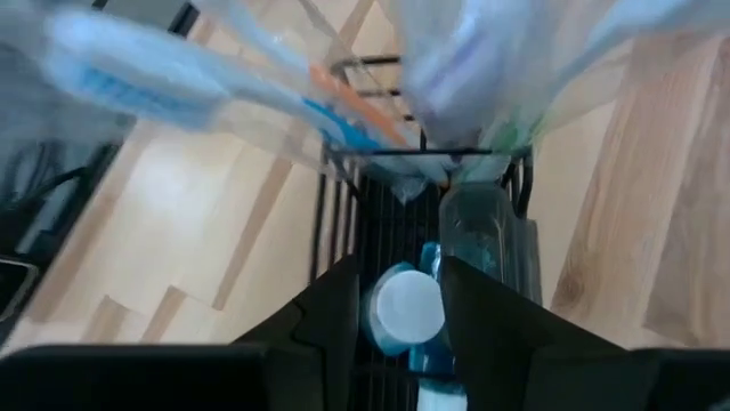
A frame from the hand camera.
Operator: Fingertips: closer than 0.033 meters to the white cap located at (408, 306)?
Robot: yes
